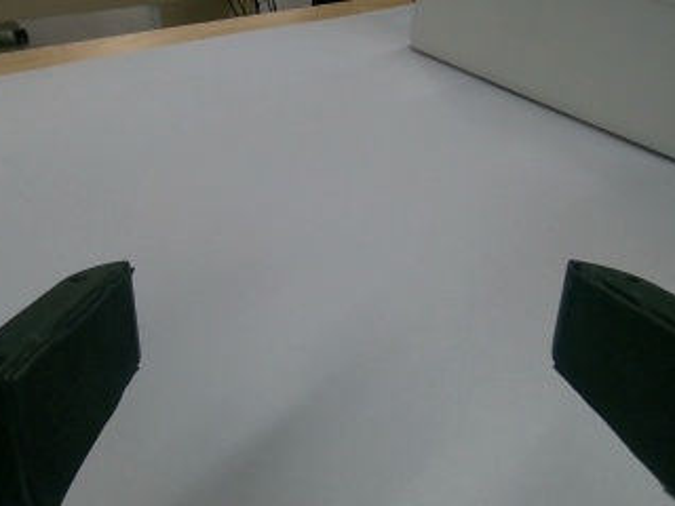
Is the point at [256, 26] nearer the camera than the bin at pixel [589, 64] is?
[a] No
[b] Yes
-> a
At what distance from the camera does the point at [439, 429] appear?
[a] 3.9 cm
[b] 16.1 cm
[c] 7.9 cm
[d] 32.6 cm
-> b
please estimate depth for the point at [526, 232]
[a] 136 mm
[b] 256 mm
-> b
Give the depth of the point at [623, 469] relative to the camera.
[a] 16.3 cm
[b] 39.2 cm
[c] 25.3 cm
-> a
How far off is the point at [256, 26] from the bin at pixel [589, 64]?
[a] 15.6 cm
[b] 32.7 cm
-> b
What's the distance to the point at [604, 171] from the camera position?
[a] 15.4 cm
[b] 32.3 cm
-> b
